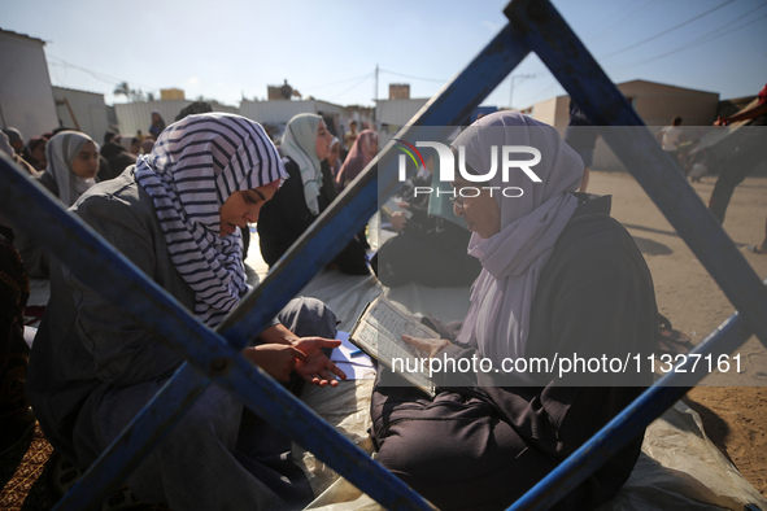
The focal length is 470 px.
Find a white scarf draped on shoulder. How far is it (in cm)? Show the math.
Position in the image: (518, 231)
Endpoints: (497, 363), (531, 119)
Apparent size = √((531 − 497)² + (363 − 119)²) = 246 px
True size ≈ 49.8 cm
Distance = focal length × true size ÷ apparent size = 470 × 49.8 ÷ 246 = 95.1 cm
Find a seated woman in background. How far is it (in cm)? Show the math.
Position in the image: (304, 196)
Endpoints: (299, 114), (332, 265)
Apparent size = √((332 − 299)² + (265 − 114)²) = 155 px
True size ≈ 69.7 cm
Distance = focal length × true size ÷ apparent size = 470 × 69.7 ÷ 155 = 211.3 cm
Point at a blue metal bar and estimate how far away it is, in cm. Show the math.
Position in the image: (461, 92)
Endpoints: (79, 501), (508, 34)
Apparent size = √((508 − 79)² + (501 − 34)²) = 634 px
True size ≈ 67.7 cm
Distance = focal length × true size ÷ apparent size = 470 × 67.7 ÷ 634 = 50.2 cm
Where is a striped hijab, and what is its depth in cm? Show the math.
Position in the image: (200, 199)
Endpoints: (205, 320), (210, 113)
Apparent size = √((210 − 205)² + (320 − 113)²) = 207 px
True size ≈ 43.2 cm
Distance = focal length × true size ÷ apparent size = 470 × 43.2 ÷ 207 = 98.1 cm
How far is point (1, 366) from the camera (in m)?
1.054
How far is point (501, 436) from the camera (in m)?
0.881
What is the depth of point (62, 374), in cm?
93.3
